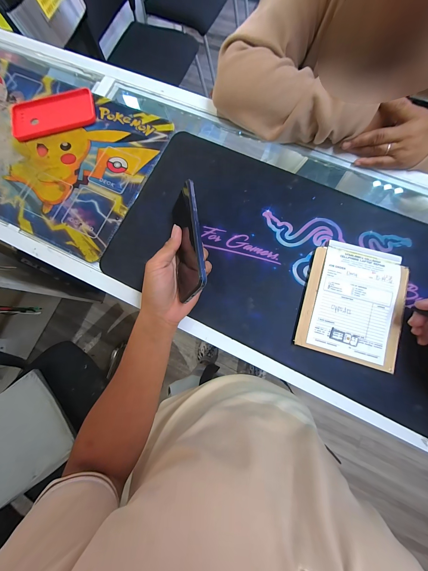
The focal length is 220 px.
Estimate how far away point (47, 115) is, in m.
0.411
